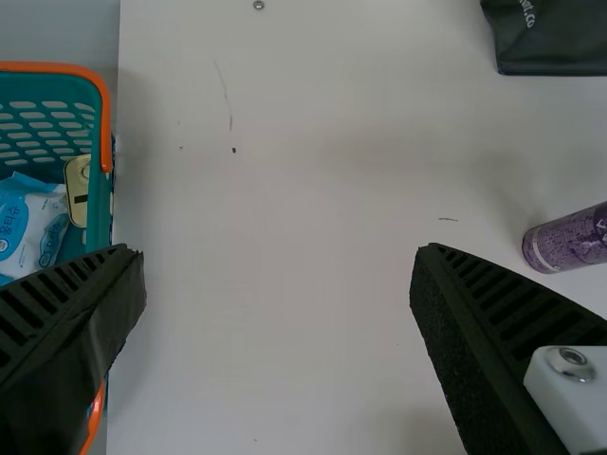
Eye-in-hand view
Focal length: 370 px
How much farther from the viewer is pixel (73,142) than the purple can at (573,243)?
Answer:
about 0.117 m
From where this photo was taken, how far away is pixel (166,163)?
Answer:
about 0.404 m
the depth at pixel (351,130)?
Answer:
about 0.441 m
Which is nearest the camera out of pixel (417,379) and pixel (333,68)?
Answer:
pixel (417,379)
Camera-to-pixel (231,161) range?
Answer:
about 0.413 m
